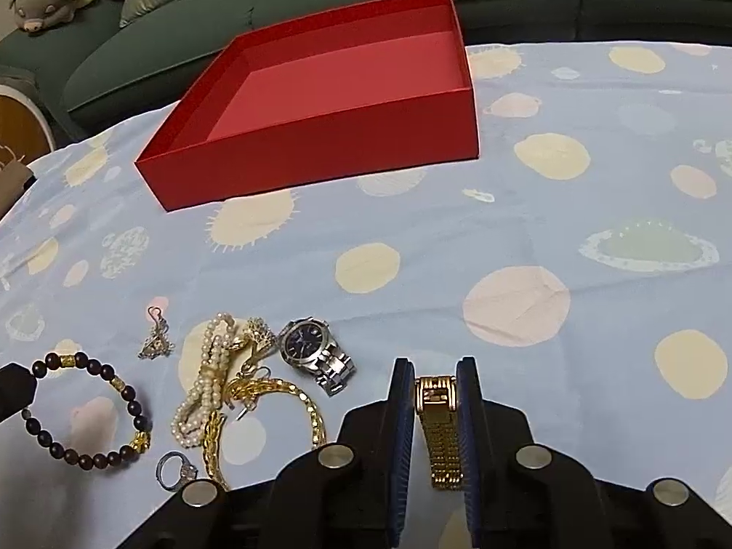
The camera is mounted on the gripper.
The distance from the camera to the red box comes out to 37.2 centimetres.
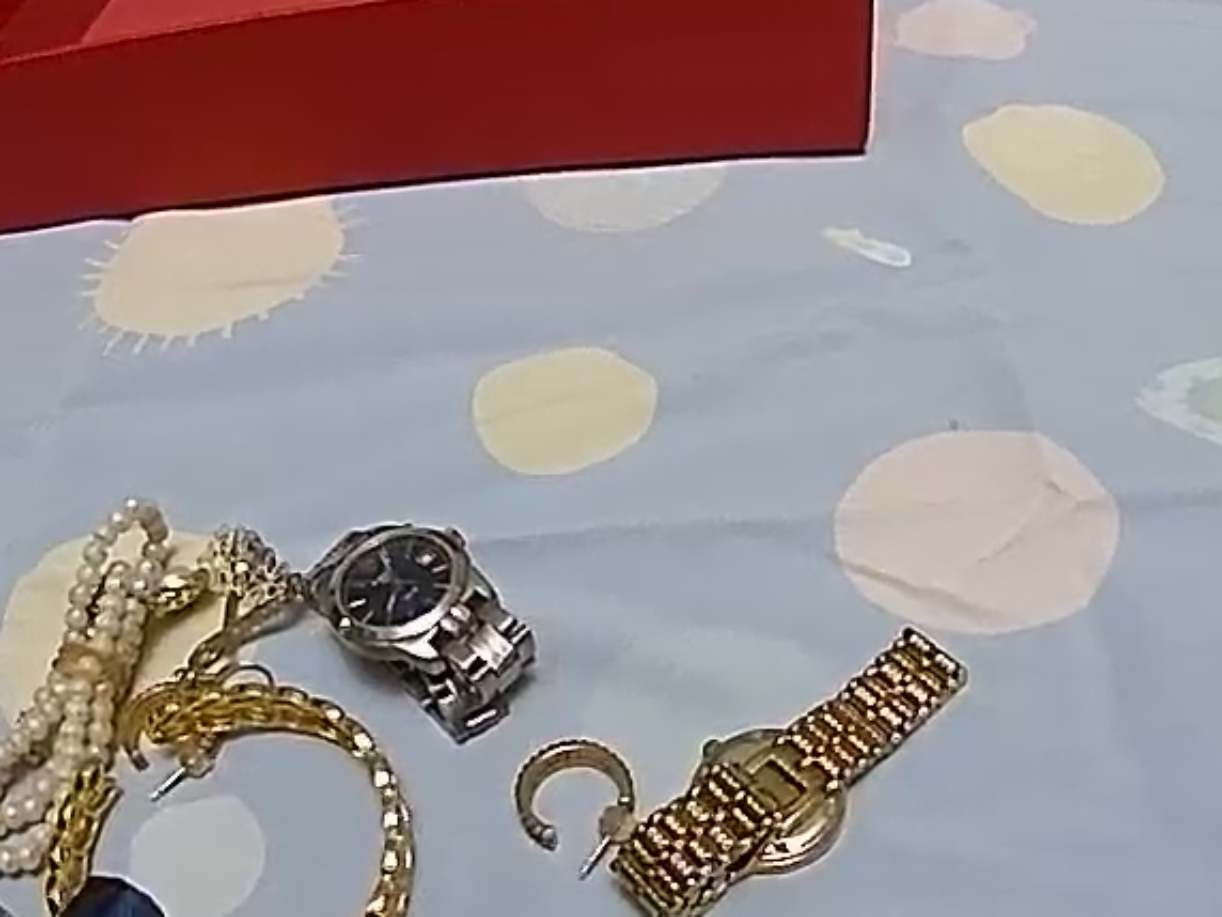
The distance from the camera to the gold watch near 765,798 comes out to 18.7 centimetres.
